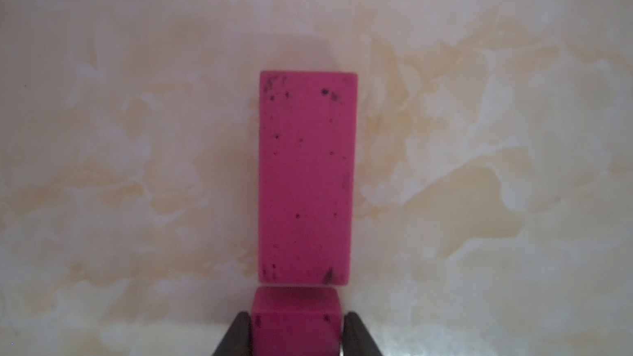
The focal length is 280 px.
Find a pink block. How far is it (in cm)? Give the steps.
Position in the image: (307, 101)
Opposite edges: (259, 177), (353, 179)
Size in the image = sqrt((353 - 259)^2 + (179 - 177)^2) = 94 px
Physical size ≈ 2.7 cm
Depth = focal length * physical size / size in the image = 280 * 2.7 / 94 = 8.0 cm
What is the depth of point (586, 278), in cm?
9.8
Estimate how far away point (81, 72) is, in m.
0.092
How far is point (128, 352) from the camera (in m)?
0.101
